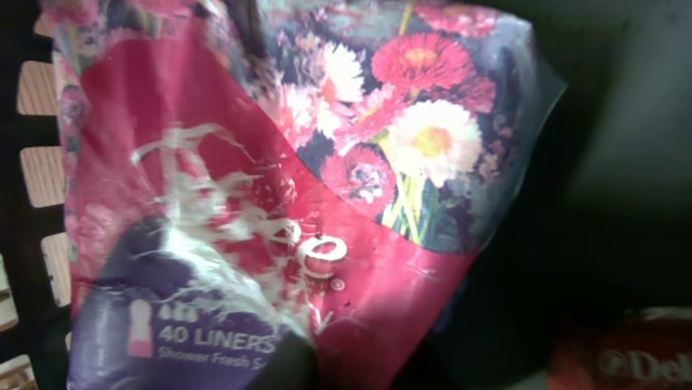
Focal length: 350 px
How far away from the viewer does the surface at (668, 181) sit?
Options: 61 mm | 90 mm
90 mm
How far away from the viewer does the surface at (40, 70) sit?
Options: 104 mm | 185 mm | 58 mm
104 mm
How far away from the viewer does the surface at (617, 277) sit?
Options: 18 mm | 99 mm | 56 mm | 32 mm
99 mm
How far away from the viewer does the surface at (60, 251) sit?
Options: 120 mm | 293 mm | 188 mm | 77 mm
120 mm
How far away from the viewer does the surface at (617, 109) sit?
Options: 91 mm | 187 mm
91 mm
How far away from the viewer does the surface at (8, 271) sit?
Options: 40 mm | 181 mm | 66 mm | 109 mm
109 mm
